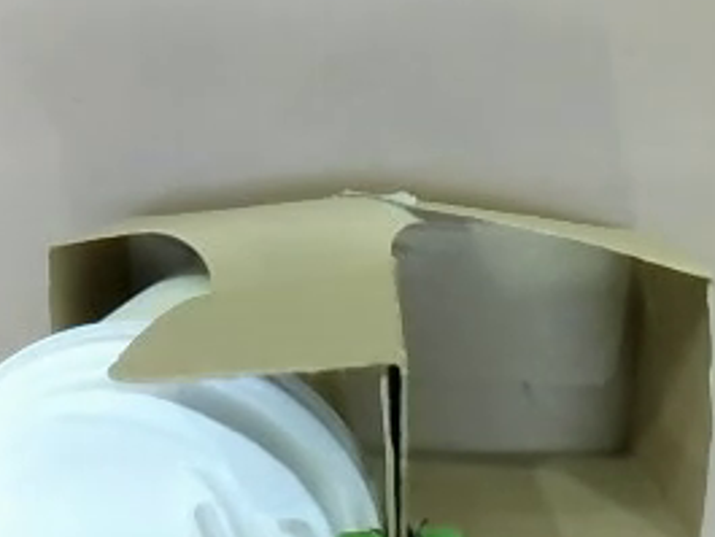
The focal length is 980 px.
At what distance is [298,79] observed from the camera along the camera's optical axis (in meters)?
0.33

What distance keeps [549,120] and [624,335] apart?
8.0cm

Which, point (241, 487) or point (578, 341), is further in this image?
point (578, 341)

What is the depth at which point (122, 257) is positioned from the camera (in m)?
0.33

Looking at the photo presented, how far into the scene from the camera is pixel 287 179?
13.02 inches

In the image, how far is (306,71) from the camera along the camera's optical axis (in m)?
0.33

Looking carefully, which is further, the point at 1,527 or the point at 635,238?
the point at 635,238

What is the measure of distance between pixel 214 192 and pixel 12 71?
85mm

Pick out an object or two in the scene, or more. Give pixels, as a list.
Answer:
- thin upright handle (395,465)

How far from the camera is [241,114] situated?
12.90 inches

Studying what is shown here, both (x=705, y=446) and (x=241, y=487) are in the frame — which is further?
(x=705, y=446)

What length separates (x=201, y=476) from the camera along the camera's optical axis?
0.18 m

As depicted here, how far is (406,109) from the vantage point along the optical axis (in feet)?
1.07

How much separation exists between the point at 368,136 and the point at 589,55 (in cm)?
8.0

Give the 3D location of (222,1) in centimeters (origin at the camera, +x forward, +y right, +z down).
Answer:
(32.2, -4.5, -9.1)

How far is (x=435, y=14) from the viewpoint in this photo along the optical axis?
12.65 inches

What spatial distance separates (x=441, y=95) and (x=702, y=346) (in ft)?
0.39

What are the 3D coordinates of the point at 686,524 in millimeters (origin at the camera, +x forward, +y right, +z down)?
(298, 108, 82)
